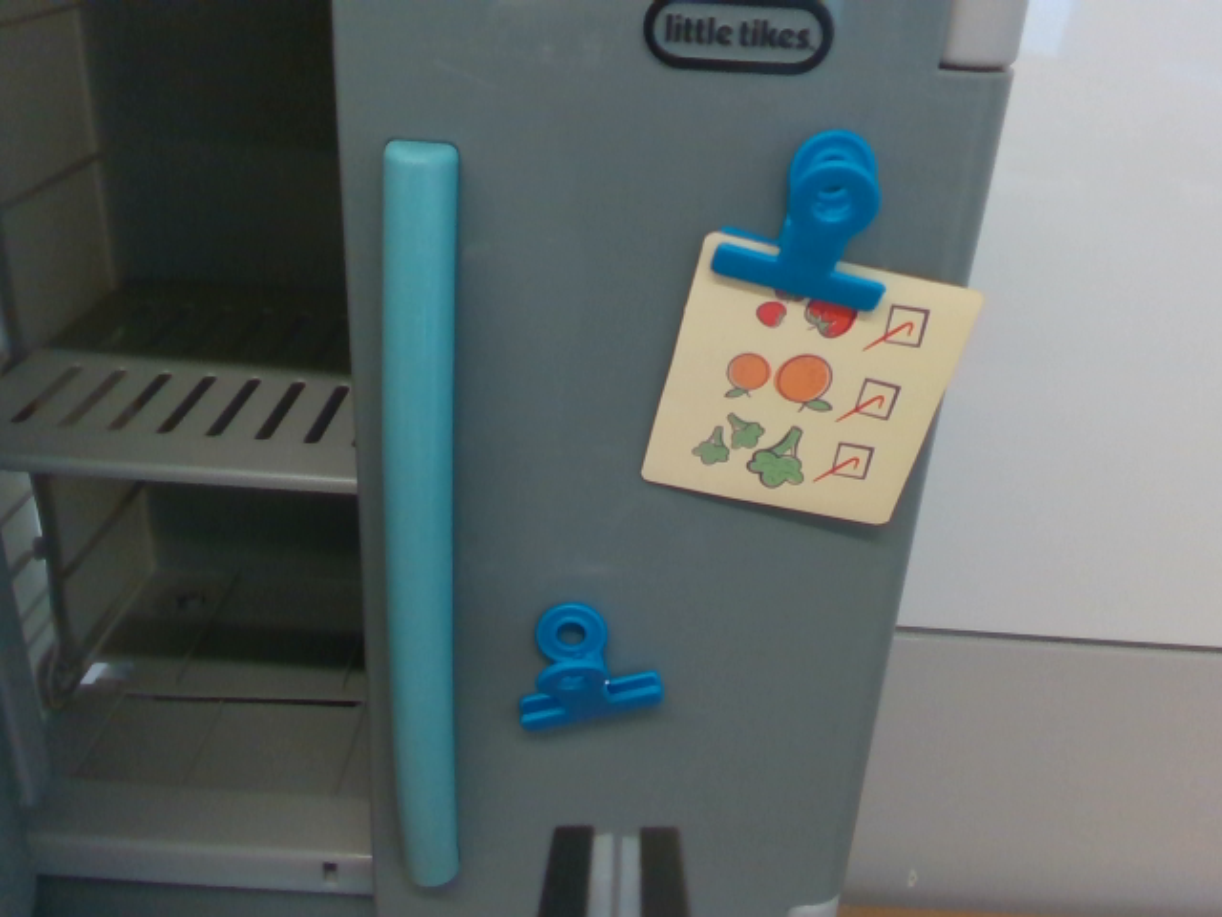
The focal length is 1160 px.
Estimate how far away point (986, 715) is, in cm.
58.5
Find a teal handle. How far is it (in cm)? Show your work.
Position in the image: (422, 170)
Edges: (386, 513), (451, 513)
Size in pixels = 451 - 386 = 65 px
Physical size ~ 1.8 cm
Depth = focal length * physical size / size in pixels = 1160 * 1.8 / 65 = 32.1 cm
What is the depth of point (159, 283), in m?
0.599
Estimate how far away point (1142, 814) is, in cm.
59.5
